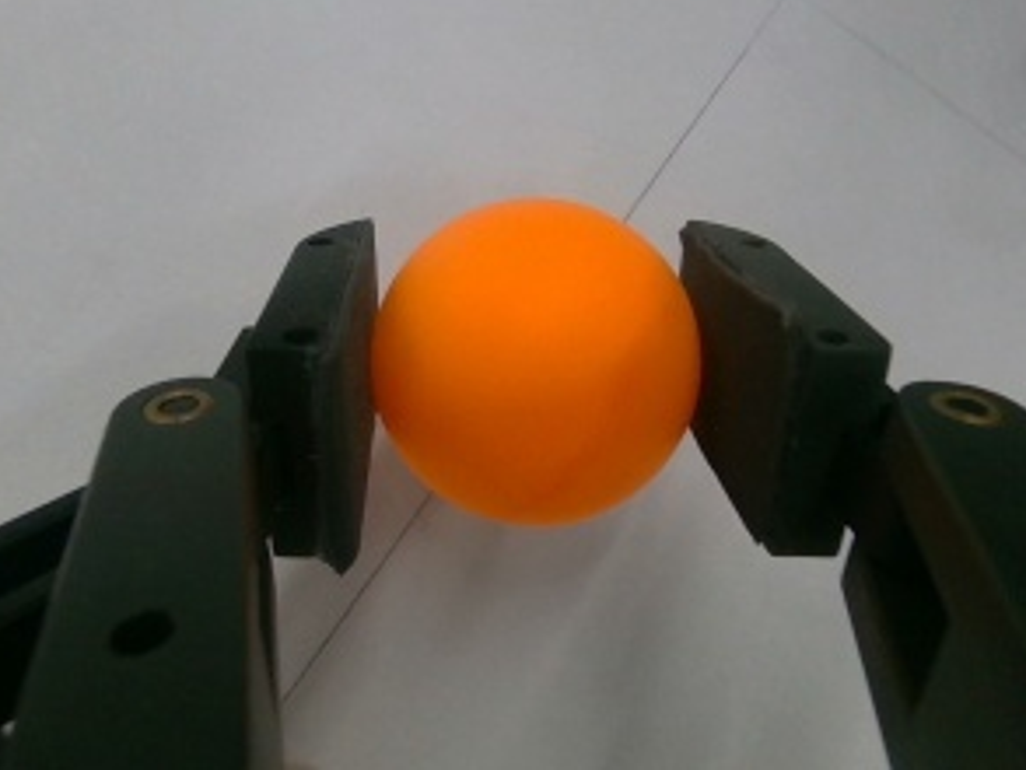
- Range to the small orange ball?
- 7.9cm
- Does the small orange ball have a width larger than 2cm? Answer yes or no.
- yes
